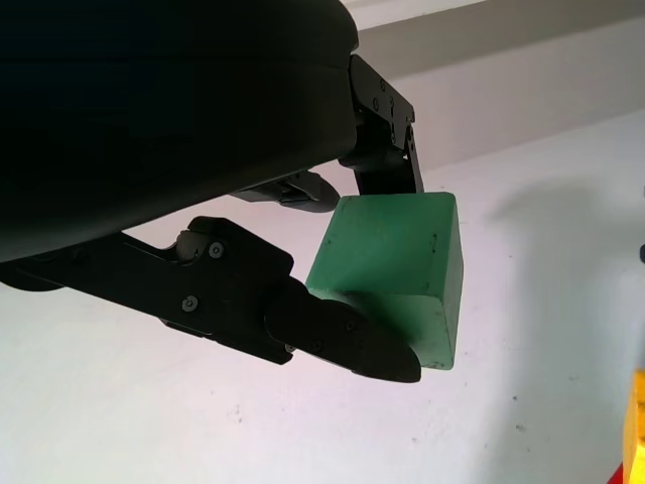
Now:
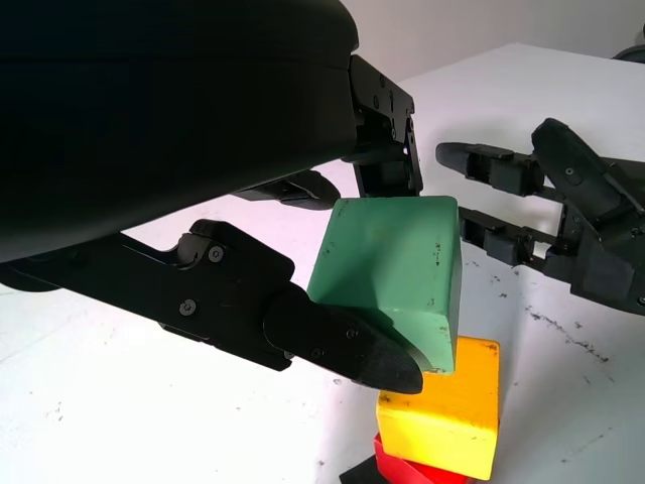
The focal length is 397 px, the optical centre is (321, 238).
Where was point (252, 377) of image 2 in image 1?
[418, 410]
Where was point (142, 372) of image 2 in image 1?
[308, 394]
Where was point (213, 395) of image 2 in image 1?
[379, 424]
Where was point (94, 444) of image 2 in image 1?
[270, 455]
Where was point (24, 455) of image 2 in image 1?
[210, 455]
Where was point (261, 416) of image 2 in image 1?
[432, 450]
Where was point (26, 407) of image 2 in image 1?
[207, 414]
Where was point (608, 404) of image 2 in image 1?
out of view
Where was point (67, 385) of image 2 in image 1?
[239, 399]
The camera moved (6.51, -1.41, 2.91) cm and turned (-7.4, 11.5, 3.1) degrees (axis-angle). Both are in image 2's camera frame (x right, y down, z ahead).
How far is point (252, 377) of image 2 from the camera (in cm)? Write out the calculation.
Match in image 1: (418, 410)
Lens distortion: small
Without the rotation = (418, 410) rotated by (7.4, -11.5, -3.1) degrees = (341, 345)
Disparity in x = 341 - 252 = 89 px
Pixels from centre = 341 - 321 = 20 px
Depth = (focal length * move right - pixels from centre * move ahead) / disparity = (397 * 6.51 - 20 * 2.91) / 89 = (2584.47 - 58.2) / 89 = 2526.27 / 89 = 28.4 cm
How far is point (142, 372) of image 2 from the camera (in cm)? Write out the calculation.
Match in image 1: (308, 394)
Lens distortion: small
Without the rotation = (308, 394) rotated by (7.4, -11.5, -3.1) degrees = (236, 343)
Disparity in x = 236 - 142 = 94 px
Pixels from centre = 236 - 321 = -85 px
Depth = (focal length * move right - pixels from centre * move ahead) / disparity = (397 * 6.51 - (-85) * 2.91) / 94 = (2584.47 - (-247.35)) / 94 = 2831.82 / 94 = 30.1 cm
